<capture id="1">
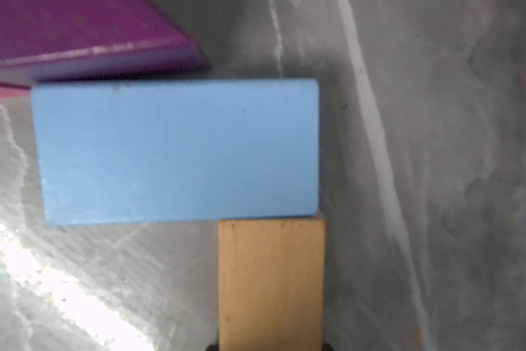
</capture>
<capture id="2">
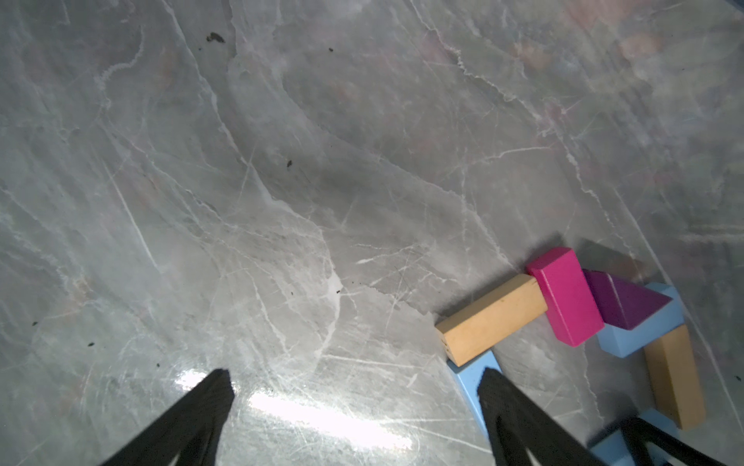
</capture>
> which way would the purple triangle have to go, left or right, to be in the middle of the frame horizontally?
Left
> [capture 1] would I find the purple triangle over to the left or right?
Left
